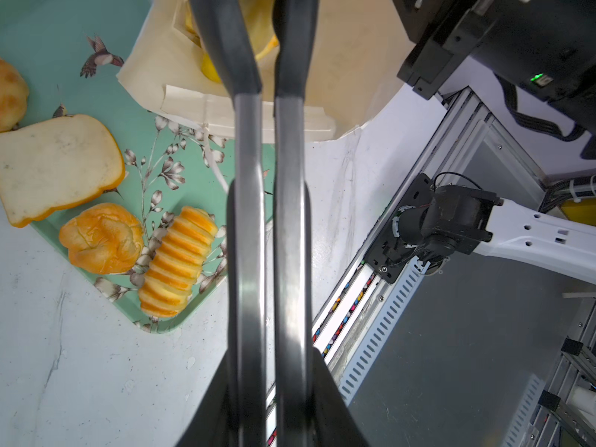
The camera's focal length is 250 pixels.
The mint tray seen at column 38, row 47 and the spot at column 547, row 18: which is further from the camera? The mint tray seen at column 38, row 47.
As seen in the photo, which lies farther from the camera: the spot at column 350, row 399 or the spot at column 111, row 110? The spot at column 350, row 399.
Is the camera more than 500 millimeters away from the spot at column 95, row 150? No.
